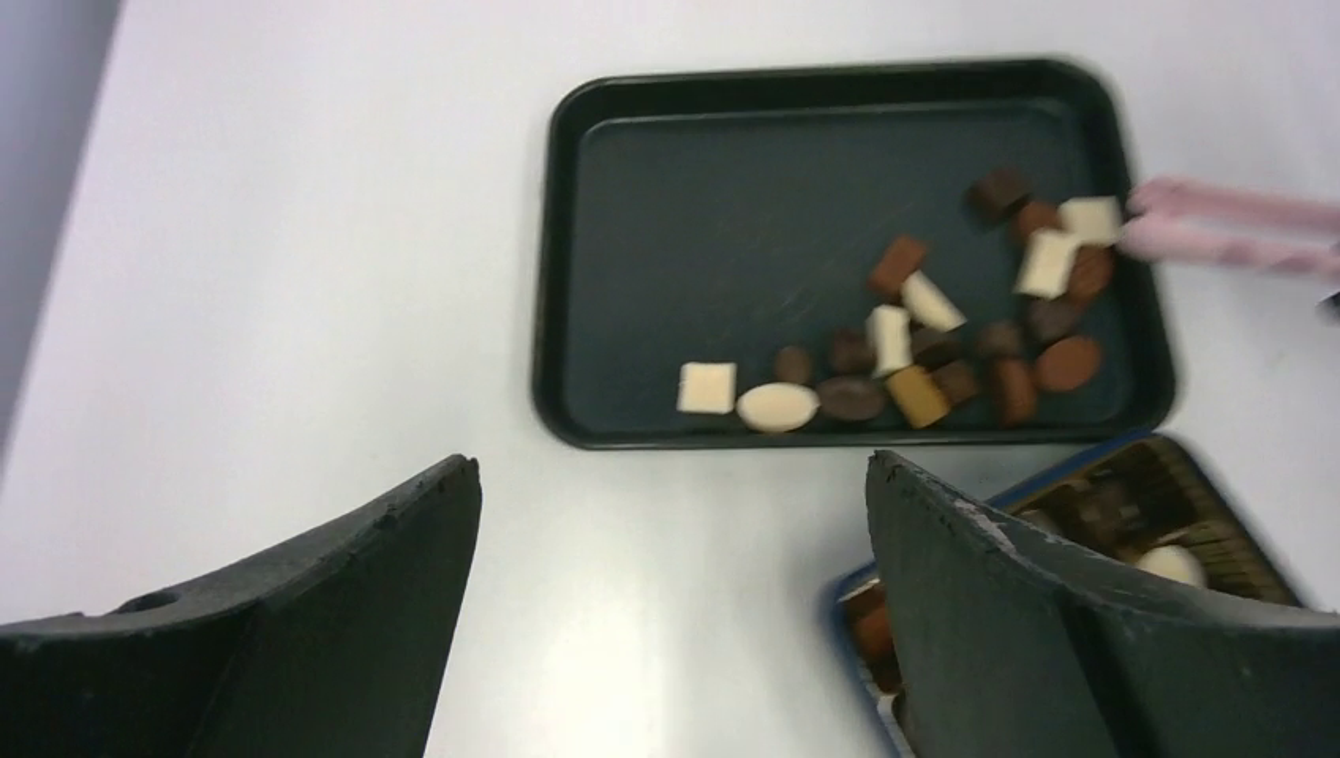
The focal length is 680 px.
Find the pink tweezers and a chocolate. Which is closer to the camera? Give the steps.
Pink tweezers: at (1170, 201), depth ~ 29.7 cm
Chocolate: at (1067, 362), depth ~ 35.9 cm
Depths: 29.7 < 35.9
Answer: pink tweezers
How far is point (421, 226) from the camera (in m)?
0.437
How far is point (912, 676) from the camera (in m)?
0.118
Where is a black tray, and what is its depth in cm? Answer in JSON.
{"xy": [737, 188], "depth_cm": 42.7}
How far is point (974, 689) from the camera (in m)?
0.094
